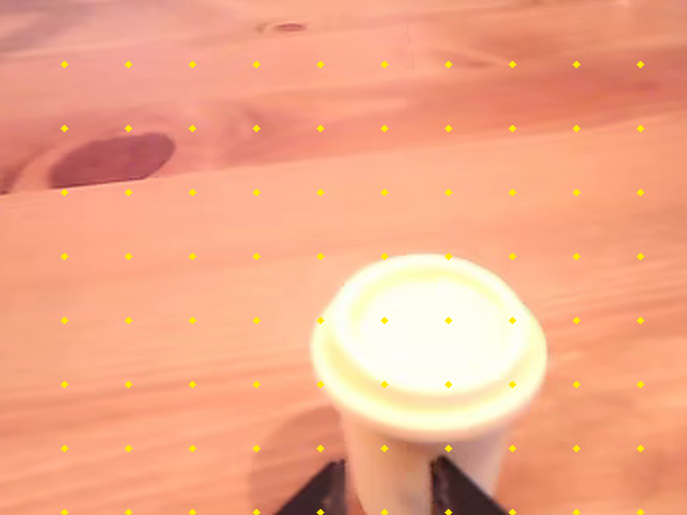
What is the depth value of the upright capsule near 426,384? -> approx. 122 mm
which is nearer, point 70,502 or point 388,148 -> point 70,502
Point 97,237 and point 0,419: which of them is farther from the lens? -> point 97,237
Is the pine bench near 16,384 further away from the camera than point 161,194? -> no
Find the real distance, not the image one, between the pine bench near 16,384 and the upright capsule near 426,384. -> approx. 115 mm
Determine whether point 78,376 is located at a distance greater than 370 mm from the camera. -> no
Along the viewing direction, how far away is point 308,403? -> approx. 189 mm
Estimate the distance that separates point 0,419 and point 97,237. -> approx. 70 mm
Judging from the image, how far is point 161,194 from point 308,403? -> approx. 102 mm
